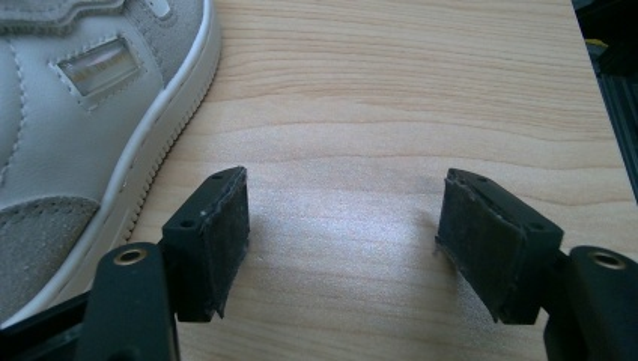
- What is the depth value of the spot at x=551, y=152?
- 12.3cm
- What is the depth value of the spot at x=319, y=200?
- 11.2cm
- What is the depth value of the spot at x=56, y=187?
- 7.8cm
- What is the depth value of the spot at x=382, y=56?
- 14.7cm
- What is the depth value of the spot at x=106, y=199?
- 9.4cm
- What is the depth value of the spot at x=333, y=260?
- 10.2cm
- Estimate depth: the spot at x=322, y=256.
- 10.3cm
